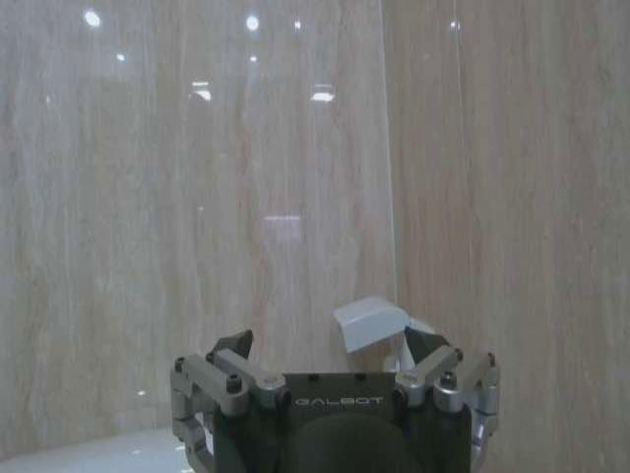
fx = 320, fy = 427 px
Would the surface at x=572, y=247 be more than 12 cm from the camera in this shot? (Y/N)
Y
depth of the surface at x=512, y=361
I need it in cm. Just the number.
36.3
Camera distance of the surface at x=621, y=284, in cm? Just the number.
24.4
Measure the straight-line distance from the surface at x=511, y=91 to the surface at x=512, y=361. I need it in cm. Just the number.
22.9
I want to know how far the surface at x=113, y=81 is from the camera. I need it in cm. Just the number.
56.3
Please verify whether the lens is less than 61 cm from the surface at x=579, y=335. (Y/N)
Y
